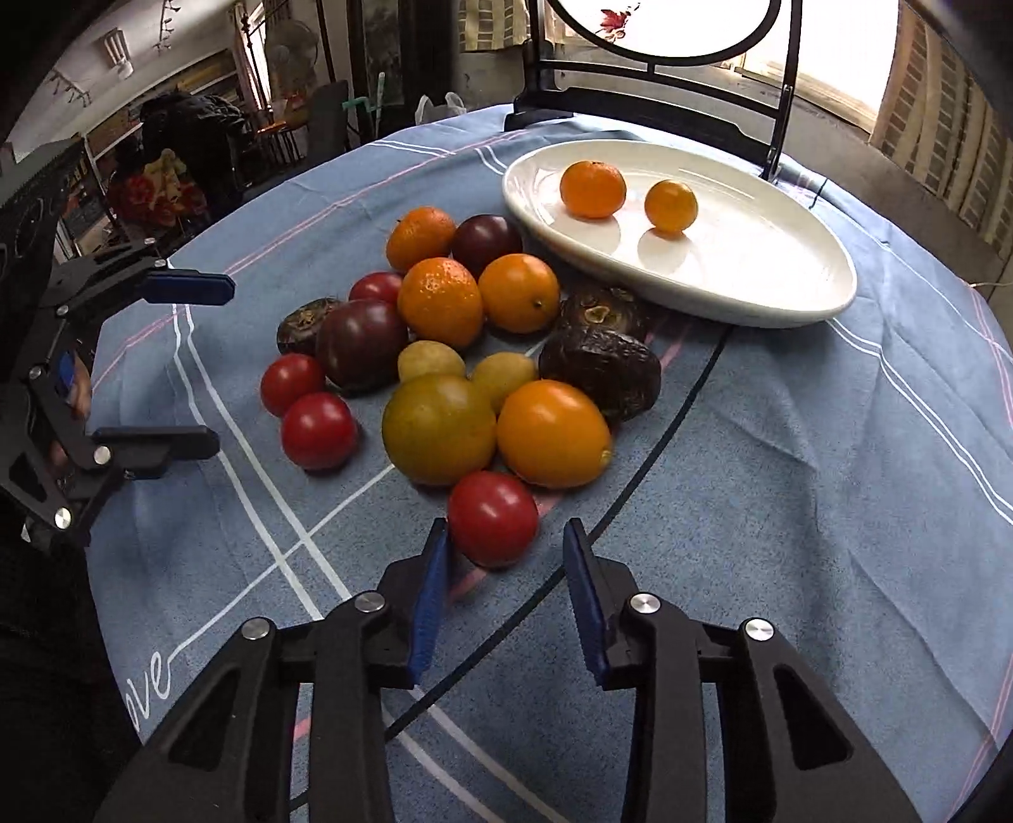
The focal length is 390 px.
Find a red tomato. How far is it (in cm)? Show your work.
Position in the image: (492, 518)
Edges: (479, 471), (510, 565)
Span in the image = sqrt((510 - 479)^2 + (565 - 471)^2) = 99 px
Physical span: about 3.0 cm
Distance from the camera = focal length * physical span / span in the image = 390 * 3.0 / 99 = 11.8 cm
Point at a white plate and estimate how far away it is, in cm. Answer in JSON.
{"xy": [760, 278], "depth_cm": 19.8}
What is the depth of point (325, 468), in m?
0.14
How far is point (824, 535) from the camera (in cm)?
10.5
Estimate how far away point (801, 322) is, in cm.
14.6
